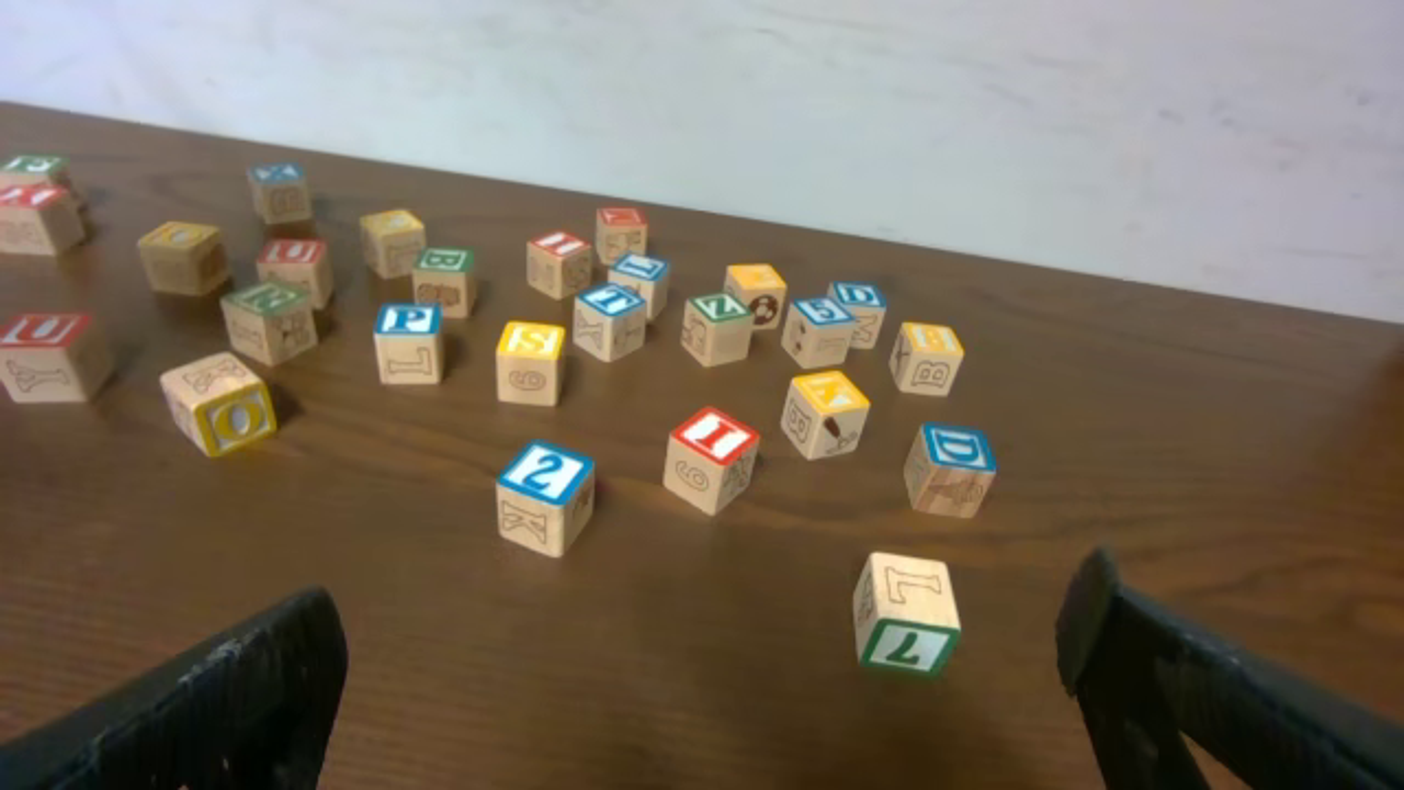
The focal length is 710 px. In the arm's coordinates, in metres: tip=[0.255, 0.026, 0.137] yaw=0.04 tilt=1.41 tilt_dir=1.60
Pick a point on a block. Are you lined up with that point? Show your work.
Block: pixel (549, 479)
Spot straight below the gripper: below the image
Error right in the image ≈ -0.048 m
Error up in the image ≈ 0.152 m
Image right, in the arm's axes = (cos(yaw), sin(yaw)) = (cos(0.04), sin(0.04)) = (0.999, 0.040)
Image up, in the arm's axes = (-sin(yaw), cos(yaw)) = (-0.040, 0.999)
Move = error right × image right + error up × image up = -0.048 × (0.999, 0.040) + 0.152 × (-0.040, 0.999) = (-0.054, 0.150) m
Target = tip + move = (0.255, 0.026) + (-0.054, 0.150) = (0.201, 0.176) m
Length of the move = √((-0.054)² + 0.150²) = 0.159 m
Lined up (within 0.02 m)? 0.159 ≥ 0.02, so no
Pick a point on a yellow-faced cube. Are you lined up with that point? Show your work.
Yellow-faced cube: pixel (216, 393)
Spot straight below the gripper: below the image
Error right in the image ≈ -0.193 m
Error up in the image ≈ 0.182 m
Image right, in the arm's axes = (cos(yaw), sin(yaw)) = (cos(0.04), sin(0.04)) = (0.999, 0.040)
Image up, in the arm's axes = (-sin(yaw), cos(yaw)) = (-0.040, 0.999)
Move = error right × image right + error up × image up = -0.193 × (0.999, 0.040) + 0.182 × (-0.040, 0.999) = (-0.200, 0.174) m
Target = tip + move = (0.255, 0.026) + (-0.200, 0.174) = (0.055, 0.200) m
Length of the move = √((-0.200)² + 0.174²) = 0.265 m
Lined up (within 0.02 m)? 0.265 ≥ 0.02, so no
